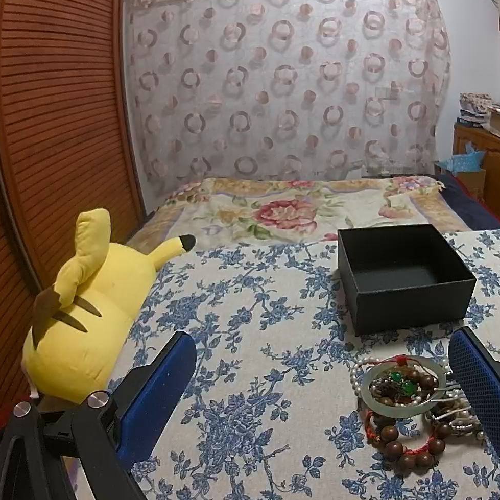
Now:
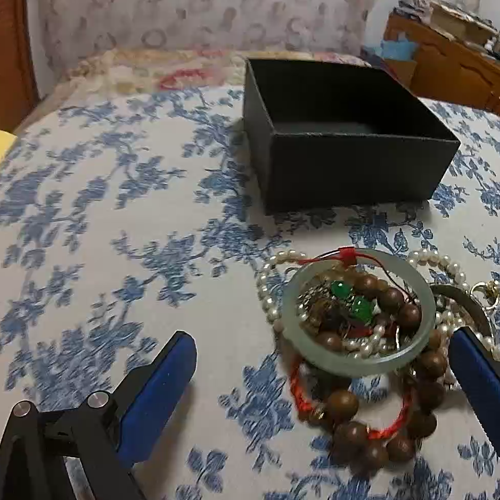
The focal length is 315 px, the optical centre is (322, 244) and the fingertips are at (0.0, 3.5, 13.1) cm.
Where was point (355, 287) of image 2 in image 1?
[405, 375]
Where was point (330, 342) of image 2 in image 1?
[386, 402]
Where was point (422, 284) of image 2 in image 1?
[442, 372]
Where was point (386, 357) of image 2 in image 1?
[417, 405]
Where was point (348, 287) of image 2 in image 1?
[401, 375]
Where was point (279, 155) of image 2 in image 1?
[362, 304]
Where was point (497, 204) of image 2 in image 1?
out of view
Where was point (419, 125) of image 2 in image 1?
[455, 268]
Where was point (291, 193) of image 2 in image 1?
[371, 323]
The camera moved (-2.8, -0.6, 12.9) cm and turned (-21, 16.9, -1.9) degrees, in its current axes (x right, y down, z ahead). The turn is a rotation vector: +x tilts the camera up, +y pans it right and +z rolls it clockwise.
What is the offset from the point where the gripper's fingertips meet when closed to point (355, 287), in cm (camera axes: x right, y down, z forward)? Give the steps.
Same point in image 1: (405, 375)
Lens distortion: too large to triangulate
Depth by eye ≈ 15.3 cm
Right of the camera = (x − centre x) × depth ÷ focal length = (355 − 322) × 15.3 ÷ 315 = 1.6 cm
Down from the camera = (y − centre y) × depth ÷ focal length = (287 − 244) × 15.3 ÷ 315 = 2.1 cm
From the fingertips = (right, down, depth) − fingertips = (1.6, 2.1, 15.3) − (0.0, 3.5, 13.1) = (1.6, -1.4, 2.2) cm
Would closing now pinch that exact spot? no
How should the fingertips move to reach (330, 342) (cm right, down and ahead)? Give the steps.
Same point in image 1: (386, 402)
Lens distortion: too large to triangulate
Depth by eye ≈ 13.1 cm
Right of the camera = (x − centre x) × depth ÷ focal length = (330 − 322) × 13.1 ÷ 315 = 0.3 cm
Down from the camera = (y − centre y) × depth ÷ focal length = (342 − 244) × 13.1 ÷ 315 = 4.1 cm
From the fingertips = (right, down, depth) − fingertips = (0.3, 4.1, 13.1) − (0.0, 3.5, 13.1) = (0.3, 0.6, 0.0) cm
Would closing now pinch that exact spot? yes
